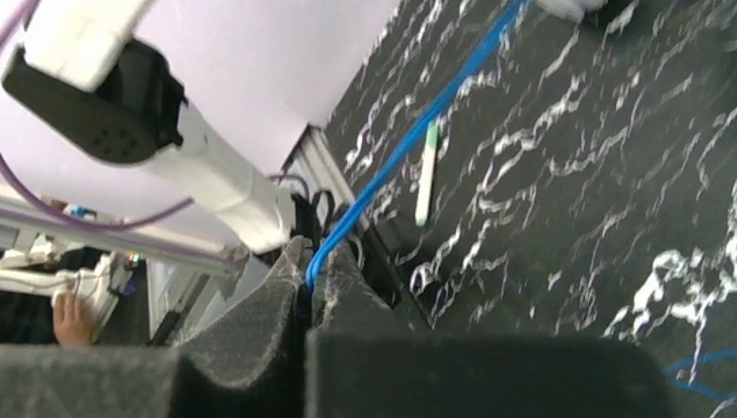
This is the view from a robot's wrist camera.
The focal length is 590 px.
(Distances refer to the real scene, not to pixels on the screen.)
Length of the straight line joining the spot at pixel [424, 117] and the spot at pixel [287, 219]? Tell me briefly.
Approximately 196 millimetres.
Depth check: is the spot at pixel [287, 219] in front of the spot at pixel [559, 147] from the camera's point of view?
No.
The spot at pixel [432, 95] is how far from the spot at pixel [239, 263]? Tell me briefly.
~507 millimetres
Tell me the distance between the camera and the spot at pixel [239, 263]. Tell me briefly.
Looks like 1054 millimetres.
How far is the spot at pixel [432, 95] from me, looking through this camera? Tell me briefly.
The spot at pixel [432, 95] sits about 732 millimetres away.
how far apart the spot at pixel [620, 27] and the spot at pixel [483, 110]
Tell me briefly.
Best guess: 164 millimetres.
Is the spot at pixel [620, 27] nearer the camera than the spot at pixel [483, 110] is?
Yes.
